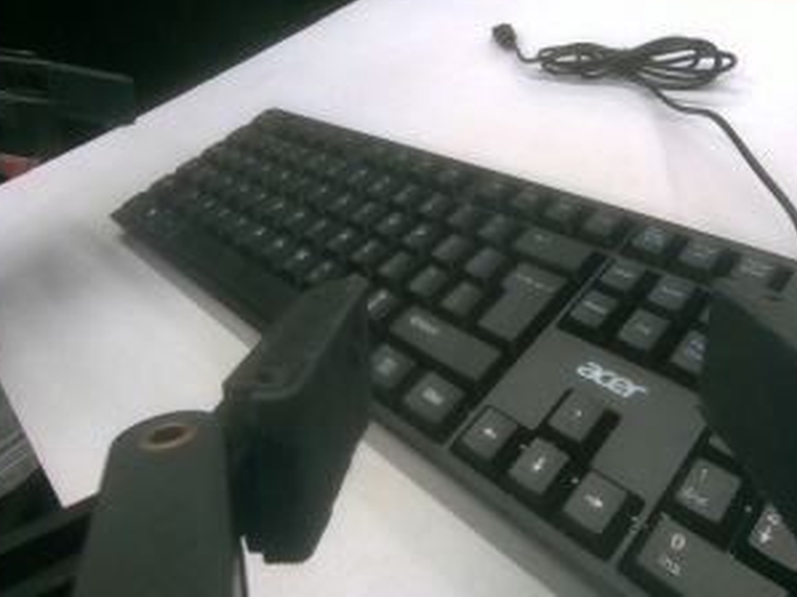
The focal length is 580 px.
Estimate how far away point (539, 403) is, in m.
0.182
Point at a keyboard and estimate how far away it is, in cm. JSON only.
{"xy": [537, 305], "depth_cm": 20.8}
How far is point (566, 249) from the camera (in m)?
0.224
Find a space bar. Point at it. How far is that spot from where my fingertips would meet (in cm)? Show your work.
Where the fingertips would meet: at (529, 311), depth ~ 11.2 cm
Space bar: at (238, 283), depth ~ 26.4 cm
Forward = object depth - fingertip depth = 26.4 - 11.2 = 15.2 cm
Right of the fingertips ~ -12.1 cm
Down from the fingertips ~ -0.3 cm
Straight-line distance = sqrt(forward**2 + right**2 + down**2) = sqrt(15.2**2 + (-12.1)**2 + (-0.3)**2) = 19.4 cm
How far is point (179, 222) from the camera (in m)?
0.315
